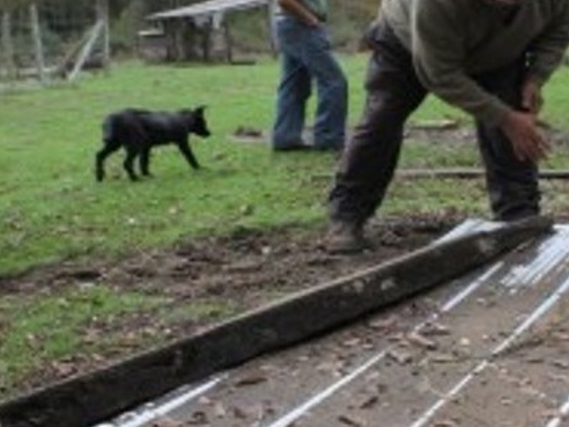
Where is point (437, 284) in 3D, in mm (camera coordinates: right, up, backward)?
(694, -323, -5515)

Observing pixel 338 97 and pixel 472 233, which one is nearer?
pixel 472 233

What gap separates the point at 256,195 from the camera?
870 centimetres

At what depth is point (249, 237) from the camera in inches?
285

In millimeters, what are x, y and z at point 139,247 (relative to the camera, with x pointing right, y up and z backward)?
(-858, -204, -7159)

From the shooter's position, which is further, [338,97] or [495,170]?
[338,97]

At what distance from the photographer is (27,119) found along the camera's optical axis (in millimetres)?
16530

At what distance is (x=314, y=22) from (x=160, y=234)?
337 cm

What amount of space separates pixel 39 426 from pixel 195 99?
15.7m

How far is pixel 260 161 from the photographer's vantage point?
1060cm

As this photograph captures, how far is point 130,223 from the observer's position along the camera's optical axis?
26.3 feet

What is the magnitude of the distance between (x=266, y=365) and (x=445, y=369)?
66cm

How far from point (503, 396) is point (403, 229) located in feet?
9.96

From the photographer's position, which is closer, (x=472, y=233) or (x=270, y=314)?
(x=270, y=314)

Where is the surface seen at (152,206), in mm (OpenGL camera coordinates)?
(-951, 53, -8672)

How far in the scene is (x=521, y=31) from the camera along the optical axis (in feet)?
19.6

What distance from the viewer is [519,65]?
6293 millimetres

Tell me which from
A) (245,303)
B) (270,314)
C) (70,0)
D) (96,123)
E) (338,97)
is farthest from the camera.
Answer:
(70,0)

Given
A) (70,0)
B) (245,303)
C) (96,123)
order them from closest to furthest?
(245,303), (96,123), (70,0)

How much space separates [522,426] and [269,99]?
1468 centimetres

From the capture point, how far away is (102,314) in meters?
5.65

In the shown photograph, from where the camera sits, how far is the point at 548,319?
4.93m

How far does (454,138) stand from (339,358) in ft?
24.4
